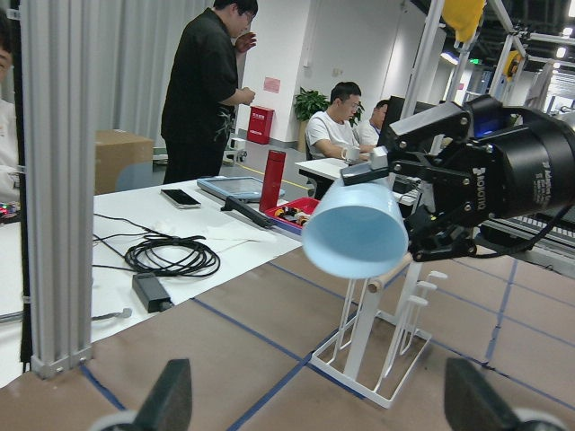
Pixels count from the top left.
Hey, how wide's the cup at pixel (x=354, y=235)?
89 millimeters
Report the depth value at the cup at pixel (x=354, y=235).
387 millimeters
